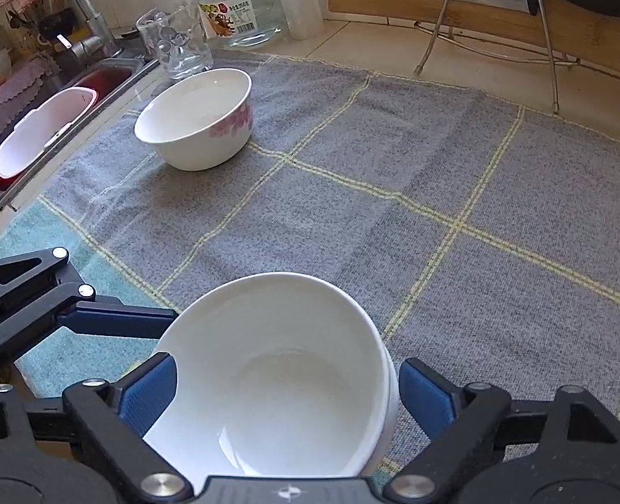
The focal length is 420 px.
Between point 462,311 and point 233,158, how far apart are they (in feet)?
0.769

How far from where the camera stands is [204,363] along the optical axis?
17.3 centimetres

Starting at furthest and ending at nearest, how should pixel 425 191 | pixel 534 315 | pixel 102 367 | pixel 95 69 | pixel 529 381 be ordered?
pixel 95 69 → pixel 425 191 → pixel 102 367 → pixel 534 315 → pixel 529 381

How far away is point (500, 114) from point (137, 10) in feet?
2.476

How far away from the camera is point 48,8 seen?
802 mm

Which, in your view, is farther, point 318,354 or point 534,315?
point 534,315

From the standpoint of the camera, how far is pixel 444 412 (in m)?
0.096

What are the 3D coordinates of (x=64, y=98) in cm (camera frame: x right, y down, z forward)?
(-42.9, -27.6, 62.4)

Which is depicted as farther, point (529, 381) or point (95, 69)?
point (95, 69)

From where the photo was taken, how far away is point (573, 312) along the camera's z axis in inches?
8.59

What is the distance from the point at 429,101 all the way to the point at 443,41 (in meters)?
0.136

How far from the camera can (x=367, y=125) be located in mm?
358

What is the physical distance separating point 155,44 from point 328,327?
44.5 centimetres

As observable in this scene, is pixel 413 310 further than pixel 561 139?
No

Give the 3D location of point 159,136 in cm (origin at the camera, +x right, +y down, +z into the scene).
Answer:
(-13.7, -10.7, 36.3)

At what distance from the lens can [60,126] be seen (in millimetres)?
642

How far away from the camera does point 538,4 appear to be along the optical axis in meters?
0.281

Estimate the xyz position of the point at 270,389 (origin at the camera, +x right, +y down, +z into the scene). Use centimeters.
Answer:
(-1.6, 5.6, 16.8)

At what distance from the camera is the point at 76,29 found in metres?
0.847

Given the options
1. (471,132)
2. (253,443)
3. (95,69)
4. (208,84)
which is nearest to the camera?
(253,443)

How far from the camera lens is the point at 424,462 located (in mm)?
61

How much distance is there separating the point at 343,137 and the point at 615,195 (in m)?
0.231

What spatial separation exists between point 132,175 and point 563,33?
1.405 feet
